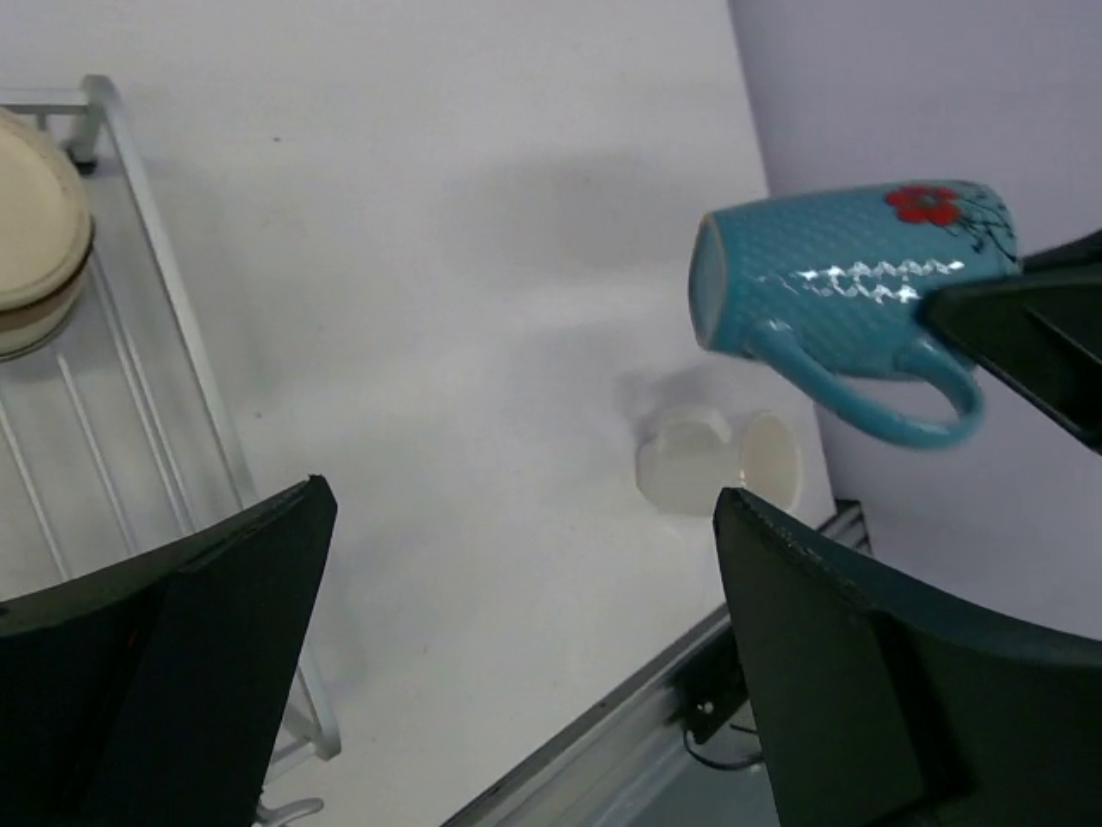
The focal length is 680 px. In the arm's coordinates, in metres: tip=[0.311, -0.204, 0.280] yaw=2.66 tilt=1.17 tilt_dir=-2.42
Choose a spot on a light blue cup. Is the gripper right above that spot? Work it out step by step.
Light blue cup: pixel (810, 285)
Spot straight below the gripper: (212, 507)
Offset right in the image: about 0.136 m
Offset up in the image: about 0.083 m
Image right, in the arm's axes = (cos(yaw), sin(yaw)) = (cos(2.66), sin(2.66)) = (-0.886, 0.463)
Image up, in the arm's axes = (-sin(yaw), cos(yaw)) = (-0.463, -0.886)
Move = offset right * image right + offset up * image up = 0.136 * (-0.886, 0.463) + 0.083 * (-0.463, -0.886) = (-0.159, -0.011) m
New position = tip + move = (0.311, -0.204) + (-0.159, -0.011) = (0.152, -0.215) m
Length of the move = sqrt((-0.159)^2 + (-0.011)^2) = 0.159 m
Lined up (within 0.02 m)? 0.159 >= 0.02, so no
